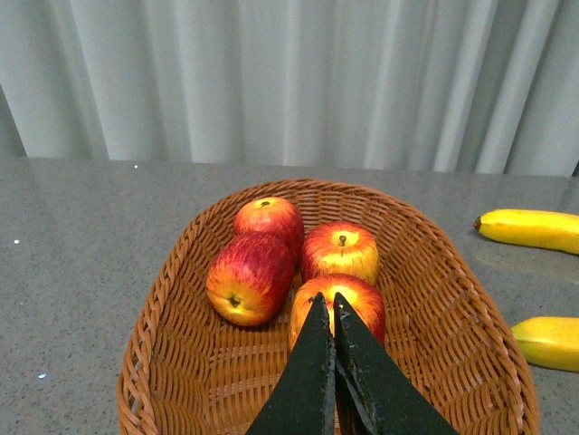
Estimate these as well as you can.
- Report the depth value at point (173, 272). In inches, please.
- 10.8 in
- Report the depth value at point (436, 110). In inches, please.
- 23.3 in
- Report the depth value at point (308, 118). In inches, please.
- 23.3 in
- Report the depth value at point (540, 240). In inches, please.
- 16.3 in
- Report the depth value at point (464, 414). In inches, please.
- 8.4 in
- Report the depth value at point (310, 198). In inches, please.
- 16.1 in
- what depth is point (87, 170) at
In inches, please.
- 23.5 in
